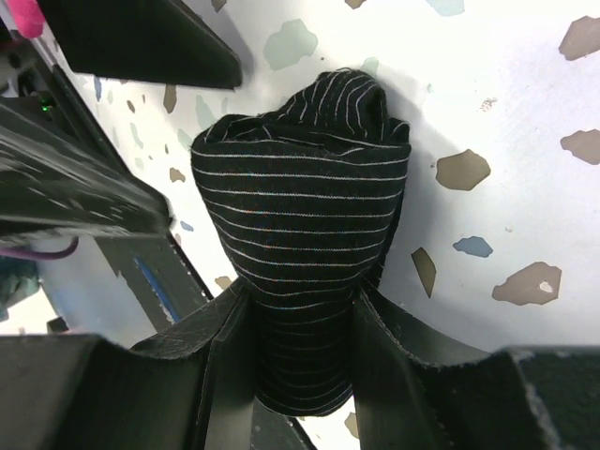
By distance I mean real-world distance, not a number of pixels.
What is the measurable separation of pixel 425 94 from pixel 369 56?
2.3cm

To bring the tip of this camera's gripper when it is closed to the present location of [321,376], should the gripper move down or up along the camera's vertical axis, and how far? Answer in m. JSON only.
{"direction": "down", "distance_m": 0.029}

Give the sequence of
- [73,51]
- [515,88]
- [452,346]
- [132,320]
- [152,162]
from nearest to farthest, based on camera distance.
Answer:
1. [452,346]
2. [515,88]
3. [73,51]
4. [152,162]
5. [132,320]

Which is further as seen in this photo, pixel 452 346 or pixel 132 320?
pixel 132 320

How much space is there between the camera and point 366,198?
0.322 feet

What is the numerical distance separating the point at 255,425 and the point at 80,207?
21.8 centimetres

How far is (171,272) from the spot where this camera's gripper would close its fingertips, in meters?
0.16

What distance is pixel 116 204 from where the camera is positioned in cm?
9.2

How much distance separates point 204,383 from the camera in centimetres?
6.3

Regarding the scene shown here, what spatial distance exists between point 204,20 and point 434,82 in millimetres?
115

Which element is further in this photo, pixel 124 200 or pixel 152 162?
pixel 152 162

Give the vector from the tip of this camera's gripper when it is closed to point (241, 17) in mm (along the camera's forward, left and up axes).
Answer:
(2, 26, 106)

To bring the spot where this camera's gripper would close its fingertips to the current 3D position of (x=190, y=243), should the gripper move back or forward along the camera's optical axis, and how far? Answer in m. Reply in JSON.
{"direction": "forward", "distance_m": 0.096}

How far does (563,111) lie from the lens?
0.293ft

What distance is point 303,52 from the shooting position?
13.6 centimetres

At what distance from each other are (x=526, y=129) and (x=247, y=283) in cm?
8.7

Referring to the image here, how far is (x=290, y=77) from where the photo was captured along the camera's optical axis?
0.471 ft

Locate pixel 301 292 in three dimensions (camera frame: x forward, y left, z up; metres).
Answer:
(0.106, 0.002, -0.018)

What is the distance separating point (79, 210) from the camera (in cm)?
9.4

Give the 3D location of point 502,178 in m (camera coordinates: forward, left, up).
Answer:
(0.104, -0.055, 0.015)

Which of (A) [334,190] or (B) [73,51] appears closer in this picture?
(A) [334,190]

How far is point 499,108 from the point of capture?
98 millimetres

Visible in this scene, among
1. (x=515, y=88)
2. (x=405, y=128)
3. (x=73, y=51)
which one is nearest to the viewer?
(x=515, y=88)

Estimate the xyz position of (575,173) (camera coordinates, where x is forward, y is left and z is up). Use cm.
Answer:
(9.2, -6.7, 1.4)

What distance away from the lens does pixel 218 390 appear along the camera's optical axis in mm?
70

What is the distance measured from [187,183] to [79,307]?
0.43 metres

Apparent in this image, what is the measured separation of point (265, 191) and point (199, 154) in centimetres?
2.1
